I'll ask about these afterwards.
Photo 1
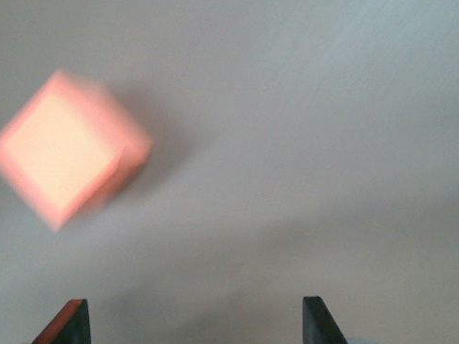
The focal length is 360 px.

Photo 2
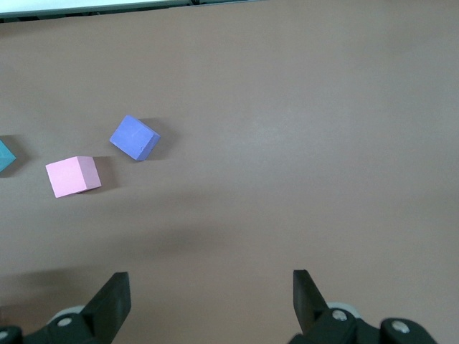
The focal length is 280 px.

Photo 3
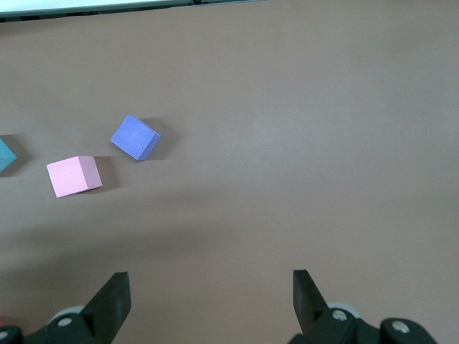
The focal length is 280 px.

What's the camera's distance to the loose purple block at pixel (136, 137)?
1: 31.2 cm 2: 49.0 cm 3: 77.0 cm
2

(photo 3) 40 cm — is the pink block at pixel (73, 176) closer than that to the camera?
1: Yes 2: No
2

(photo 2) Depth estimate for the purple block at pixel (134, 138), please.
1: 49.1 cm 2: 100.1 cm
1

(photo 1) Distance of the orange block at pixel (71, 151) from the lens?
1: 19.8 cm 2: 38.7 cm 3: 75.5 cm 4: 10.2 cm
1

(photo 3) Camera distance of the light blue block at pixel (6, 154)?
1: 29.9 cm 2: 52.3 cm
2

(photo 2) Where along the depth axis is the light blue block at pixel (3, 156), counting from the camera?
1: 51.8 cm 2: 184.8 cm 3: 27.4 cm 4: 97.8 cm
1

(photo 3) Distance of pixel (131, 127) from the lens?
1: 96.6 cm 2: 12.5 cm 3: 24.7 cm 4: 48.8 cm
4

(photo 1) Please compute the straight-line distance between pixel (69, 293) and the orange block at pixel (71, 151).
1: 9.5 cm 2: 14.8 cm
2

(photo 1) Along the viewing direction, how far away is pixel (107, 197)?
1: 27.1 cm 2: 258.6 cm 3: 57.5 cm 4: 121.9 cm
1

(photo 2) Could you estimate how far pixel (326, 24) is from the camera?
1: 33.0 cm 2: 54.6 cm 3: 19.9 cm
2

